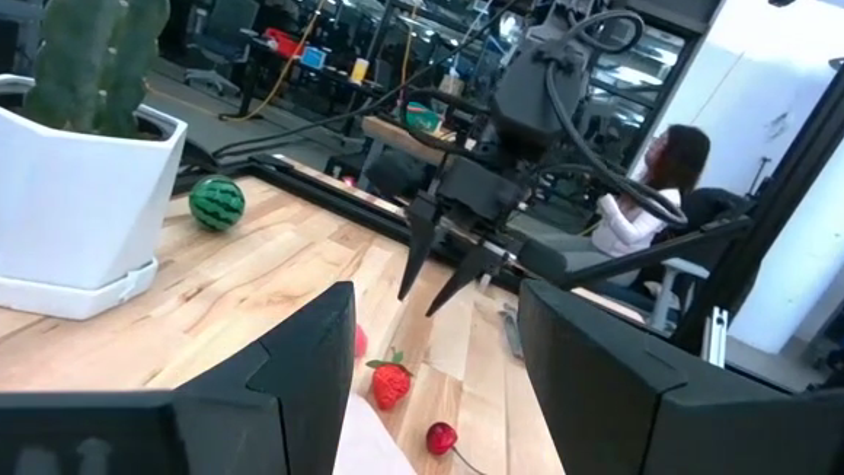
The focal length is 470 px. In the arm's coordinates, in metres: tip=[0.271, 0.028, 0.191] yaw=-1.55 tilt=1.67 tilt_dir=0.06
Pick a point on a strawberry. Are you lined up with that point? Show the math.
Strawberry: at (390, 375)
Going straight down, the gripper lands: below the image
Gap right in the image ≈ 0.056 m
Gap up in the image ≈ 0.238 m
Image right, in the arm's axes = (cos(yaw), sin(yaw)) = (cos(-1.55), sin(-1.55)) = (0.021, -1.000)
Image up, in the arm's axes = (-sin(yaw), cos(yaw)) = (1.000, 0.021)
Move = gap right × image right + gap up × image up = 0.056 × (0.021, -1.000) + 0.238 × (1.000, 0.021) = (0.239, -0.051) m
Target = tip + move = (0.271, 0.028) + (0.239, -0.051) = (0.510, -0.023) m
Length of the move = √(0.239² + (-0.051)²) = 0.244 m
Lined up (within 0.02 m)? 0.244 ≥ 0.02, so no
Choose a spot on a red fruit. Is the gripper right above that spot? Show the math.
Red fruit: at (441, 436)
Going straight down, the gripper lands: below the image
Gap right in the image ≈ 0.101 m
Gap up in the image ≈ 0.200 m
Image right, in the arm's axes = (cos(yaw), sin(yaw)) = (cos(-1.55), sin(-1.55)) = (0.021, -1.000)
Image up, in the arm's axes = (-sin(yaw), cos(yaw)) = (1.000, 0.021)
Move = gap right × image right + gap up × image up = 0.101 × (0.021, -1.000) + 0.200 × (1.000, 0.021) = (0.202, -0.097) m
Target = tip + move = (0.271, 0.028) + (0.202, -0.097) = (0.473, -0.069) m
Length of the move = √(0.202² + (-0.097)²) = 0.224 m
Lined up (within 0.02 m)? 0.224 ≥ 0.02, so no
